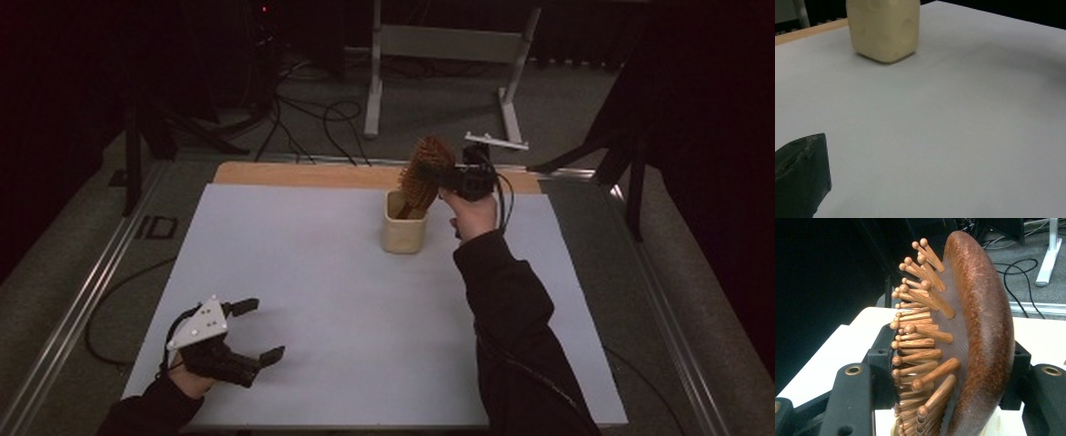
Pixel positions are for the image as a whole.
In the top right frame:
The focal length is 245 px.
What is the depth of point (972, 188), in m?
0.20
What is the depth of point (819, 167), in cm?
8.1
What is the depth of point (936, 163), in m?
0.21
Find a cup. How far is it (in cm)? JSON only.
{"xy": [883, 28], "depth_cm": 31.7}
